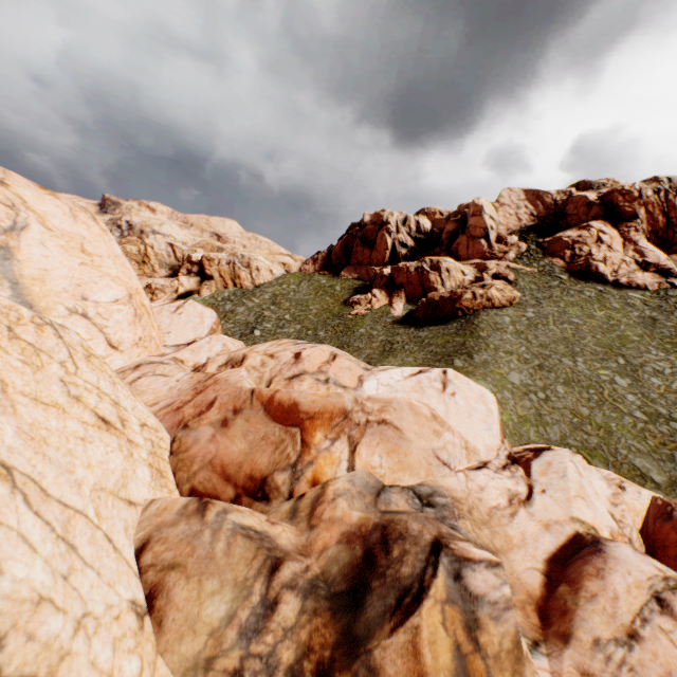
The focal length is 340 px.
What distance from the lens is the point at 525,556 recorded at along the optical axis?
736 centimetres

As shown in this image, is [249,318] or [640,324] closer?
[640,324]

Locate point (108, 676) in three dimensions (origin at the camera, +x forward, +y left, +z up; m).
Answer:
(3.83, 2.60, -3.83)

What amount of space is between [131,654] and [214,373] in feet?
28.0

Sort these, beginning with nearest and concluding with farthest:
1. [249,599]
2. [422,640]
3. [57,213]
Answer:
[422,640] < [249,599] < [57,213]

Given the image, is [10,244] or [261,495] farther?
[10,244]

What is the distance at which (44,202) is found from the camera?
553 inches

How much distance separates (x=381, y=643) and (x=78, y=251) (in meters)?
16.9

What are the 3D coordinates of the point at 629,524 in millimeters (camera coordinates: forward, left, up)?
(8898, -7661, -4880)

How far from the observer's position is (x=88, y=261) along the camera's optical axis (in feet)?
47.3

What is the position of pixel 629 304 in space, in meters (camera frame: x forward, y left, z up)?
(38.28, -32.96, 3.89)

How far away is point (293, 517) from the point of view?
22.6 feet

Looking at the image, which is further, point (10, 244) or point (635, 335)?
point (635, 335)

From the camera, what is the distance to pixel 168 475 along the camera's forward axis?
816cm

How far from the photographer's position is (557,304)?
1496 inches

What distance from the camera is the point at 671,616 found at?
18.2 ft

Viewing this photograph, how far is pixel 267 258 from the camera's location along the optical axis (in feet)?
208

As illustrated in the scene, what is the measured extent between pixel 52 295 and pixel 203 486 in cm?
951

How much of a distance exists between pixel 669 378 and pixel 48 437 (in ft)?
132

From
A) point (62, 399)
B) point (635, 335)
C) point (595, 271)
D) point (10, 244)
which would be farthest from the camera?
point (595, 271)

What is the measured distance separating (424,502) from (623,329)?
1492 inches

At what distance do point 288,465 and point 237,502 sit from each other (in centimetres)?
137

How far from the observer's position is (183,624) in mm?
4949
